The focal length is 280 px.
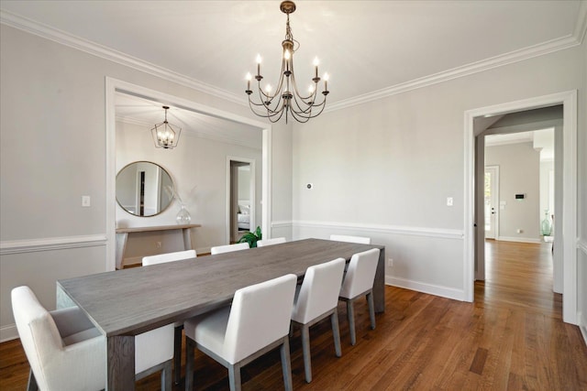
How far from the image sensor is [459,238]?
3.26m

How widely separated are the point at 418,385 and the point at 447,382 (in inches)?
7.9

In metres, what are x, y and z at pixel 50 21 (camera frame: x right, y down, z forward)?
(-2.06, -1.48, 2.36)

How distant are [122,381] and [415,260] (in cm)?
338

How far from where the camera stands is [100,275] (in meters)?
1.77

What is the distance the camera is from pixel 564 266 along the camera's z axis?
269 centimetres

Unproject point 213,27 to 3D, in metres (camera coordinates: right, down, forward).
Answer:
(-0.70, -1.47, 2.43)

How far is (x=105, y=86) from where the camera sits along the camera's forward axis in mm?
2787

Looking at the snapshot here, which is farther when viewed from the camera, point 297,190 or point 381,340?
point 297,190

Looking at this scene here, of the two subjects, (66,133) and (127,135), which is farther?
(127,135)

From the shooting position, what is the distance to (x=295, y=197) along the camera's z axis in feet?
16.1

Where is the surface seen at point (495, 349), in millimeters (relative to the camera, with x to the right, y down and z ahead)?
(1590, 1212, 2188)

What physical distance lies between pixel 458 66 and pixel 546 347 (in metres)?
2.85

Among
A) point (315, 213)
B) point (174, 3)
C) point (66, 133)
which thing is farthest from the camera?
point (315, 213)

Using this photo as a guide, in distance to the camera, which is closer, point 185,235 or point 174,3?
point 174,3

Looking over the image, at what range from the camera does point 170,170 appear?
5.37m

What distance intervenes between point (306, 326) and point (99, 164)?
250 cm

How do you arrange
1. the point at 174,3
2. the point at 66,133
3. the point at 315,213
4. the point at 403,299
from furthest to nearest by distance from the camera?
1. the point at 315,213
2. the point at 403,299
3. the point at 66,133
4. the point at 174,3

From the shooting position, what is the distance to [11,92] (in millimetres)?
2328

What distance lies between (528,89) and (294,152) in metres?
3.18

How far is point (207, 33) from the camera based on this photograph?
2.52 metres

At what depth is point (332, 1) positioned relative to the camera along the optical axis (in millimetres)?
2096

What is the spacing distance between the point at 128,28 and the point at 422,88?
3.30 meters
